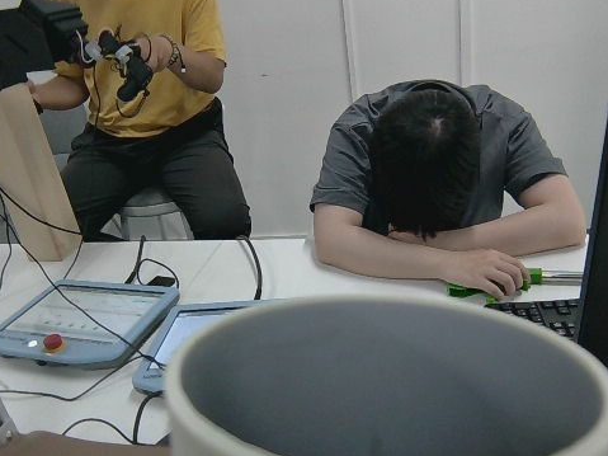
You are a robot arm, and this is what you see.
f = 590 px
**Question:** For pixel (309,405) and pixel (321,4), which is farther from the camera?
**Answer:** Pixel (321,4).

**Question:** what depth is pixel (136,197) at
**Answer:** 176 centimetres.

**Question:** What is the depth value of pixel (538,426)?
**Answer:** 13 centimetres.

